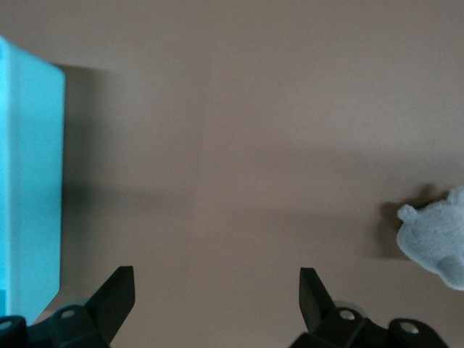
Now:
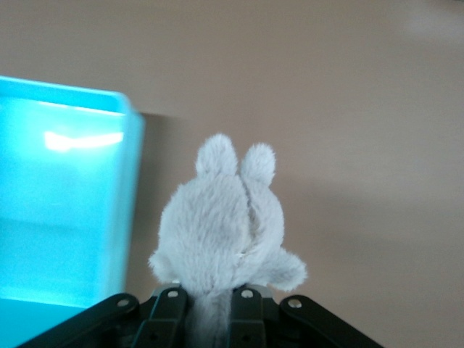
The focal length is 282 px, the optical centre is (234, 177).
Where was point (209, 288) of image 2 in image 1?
moved
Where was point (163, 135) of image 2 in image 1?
[94, 91]
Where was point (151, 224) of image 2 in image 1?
[87, 197]
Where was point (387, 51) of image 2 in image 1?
out of view
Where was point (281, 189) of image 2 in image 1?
[238, 157]
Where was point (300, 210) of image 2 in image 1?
[260, 182]
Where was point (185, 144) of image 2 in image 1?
[121, 103]
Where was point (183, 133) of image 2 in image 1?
[117, 88]
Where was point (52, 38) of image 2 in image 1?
out of view
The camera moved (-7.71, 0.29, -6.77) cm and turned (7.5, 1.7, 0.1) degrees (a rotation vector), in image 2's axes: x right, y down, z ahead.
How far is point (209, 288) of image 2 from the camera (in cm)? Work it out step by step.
Same point in image 1: it moved, so can't triangulate
Estimated depth: about 12.0 cm
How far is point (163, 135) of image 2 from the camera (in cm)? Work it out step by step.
Same point in image 1: (94, 91)
Lens distortion: small
Corrected for the turn = (94, 91) rotated by (-7.5, -1.7, -0.1) degrees = (88, 129)
Shift in x = 88 - 163 = -75 px
Pixels from centre = 88 - 234 = -146 px
Depth = (focal length * move right - pixels from centre * move ahead) / shift = (282 * (-7.71) - (-146) * (-6.77)) / (-75) = (-2174.22 - 988.42) / (-75) = -3162.64 / (-75) = 42.2 cm
